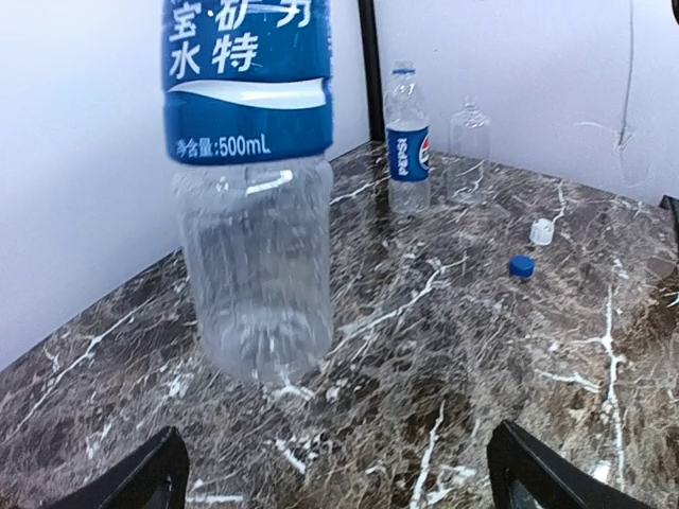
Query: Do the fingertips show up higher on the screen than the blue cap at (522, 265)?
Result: no
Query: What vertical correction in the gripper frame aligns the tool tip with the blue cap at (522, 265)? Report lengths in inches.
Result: 3.5 inches down
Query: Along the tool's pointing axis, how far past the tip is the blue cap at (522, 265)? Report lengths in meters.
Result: 0.304 meters
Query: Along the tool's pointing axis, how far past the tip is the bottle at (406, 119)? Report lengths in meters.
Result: 0.430 meters
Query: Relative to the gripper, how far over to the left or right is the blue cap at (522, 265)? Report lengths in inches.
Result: 9.1 inches to the right
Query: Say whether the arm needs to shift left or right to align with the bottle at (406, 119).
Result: right
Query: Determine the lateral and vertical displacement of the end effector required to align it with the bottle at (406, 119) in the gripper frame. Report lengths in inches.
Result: 3.8 inches to the right / 2.7 inches up
